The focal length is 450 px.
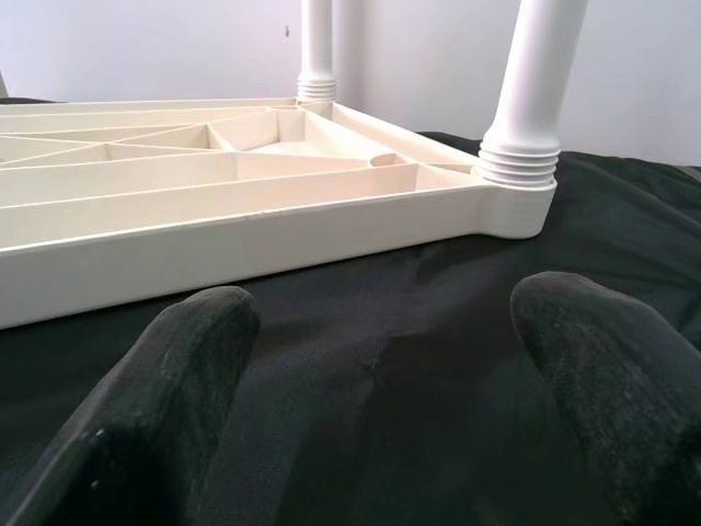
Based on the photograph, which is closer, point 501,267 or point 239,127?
point 501,267

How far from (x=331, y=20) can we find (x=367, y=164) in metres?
0.265

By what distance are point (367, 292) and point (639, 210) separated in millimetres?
222

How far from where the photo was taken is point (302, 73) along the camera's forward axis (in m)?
0.480

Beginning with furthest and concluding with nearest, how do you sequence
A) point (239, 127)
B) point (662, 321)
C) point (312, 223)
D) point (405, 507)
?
point (239, 127), point (312, 223), point (405, 507), point (662, 321)

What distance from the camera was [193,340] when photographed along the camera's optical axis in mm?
70

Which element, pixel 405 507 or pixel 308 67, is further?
pixel 308 67

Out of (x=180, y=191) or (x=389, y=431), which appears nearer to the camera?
(x=389, y=431)

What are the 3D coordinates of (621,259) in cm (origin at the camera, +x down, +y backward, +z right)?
(0.2, -25.5, 15.5)

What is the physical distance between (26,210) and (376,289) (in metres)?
0.158

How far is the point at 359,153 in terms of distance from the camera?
1.105 feet

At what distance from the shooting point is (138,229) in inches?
6.95

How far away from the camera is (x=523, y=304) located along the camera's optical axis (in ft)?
0.311

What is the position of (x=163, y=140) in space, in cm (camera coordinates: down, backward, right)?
(-8.5, -32.4, -13.9)

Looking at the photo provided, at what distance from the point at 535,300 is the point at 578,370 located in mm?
17

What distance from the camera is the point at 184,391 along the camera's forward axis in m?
0.066

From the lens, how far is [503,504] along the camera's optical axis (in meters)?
0.119

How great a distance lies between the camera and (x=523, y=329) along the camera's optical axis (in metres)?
0.096

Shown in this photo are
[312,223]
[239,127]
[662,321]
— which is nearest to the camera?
[662,321]

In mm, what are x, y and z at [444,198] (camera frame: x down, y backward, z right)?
(-32, -244, 50)

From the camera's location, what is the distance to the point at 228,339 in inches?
3.25

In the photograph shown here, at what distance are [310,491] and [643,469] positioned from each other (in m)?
0.088

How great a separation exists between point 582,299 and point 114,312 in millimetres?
182
